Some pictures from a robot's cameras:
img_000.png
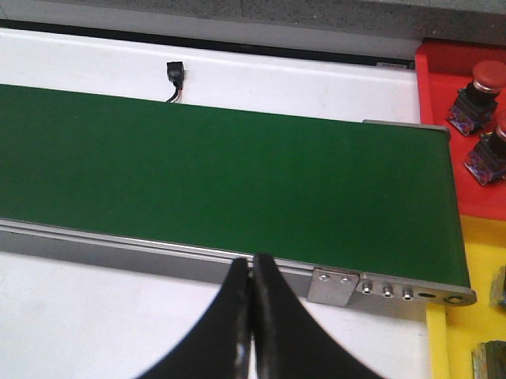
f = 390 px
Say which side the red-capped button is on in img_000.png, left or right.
Right
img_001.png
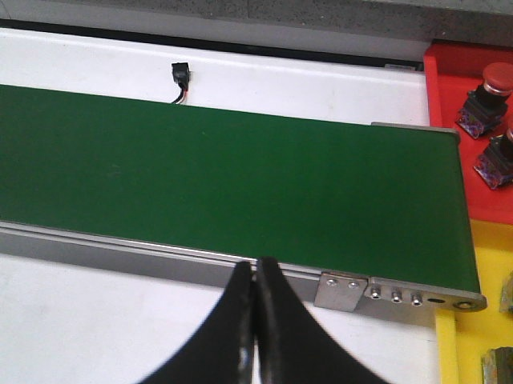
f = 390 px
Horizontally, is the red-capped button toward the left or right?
Right
